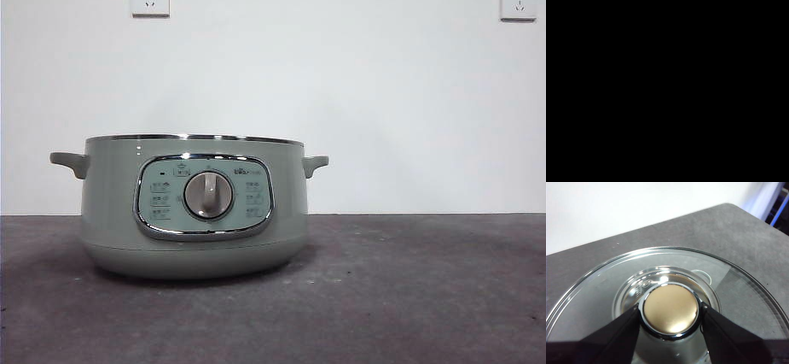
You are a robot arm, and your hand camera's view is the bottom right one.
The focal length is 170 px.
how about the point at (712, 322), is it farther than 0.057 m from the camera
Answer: Yep
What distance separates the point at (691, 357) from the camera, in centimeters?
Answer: It's roughly 14.6 cm from the lens.
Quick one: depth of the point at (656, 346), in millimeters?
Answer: It's 124 mm away.
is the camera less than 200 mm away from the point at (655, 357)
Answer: Yep
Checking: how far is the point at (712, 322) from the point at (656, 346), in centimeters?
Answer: Looks like 4.9 cm.
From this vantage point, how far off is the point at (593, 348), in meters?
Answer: It's about 0.065 m away.
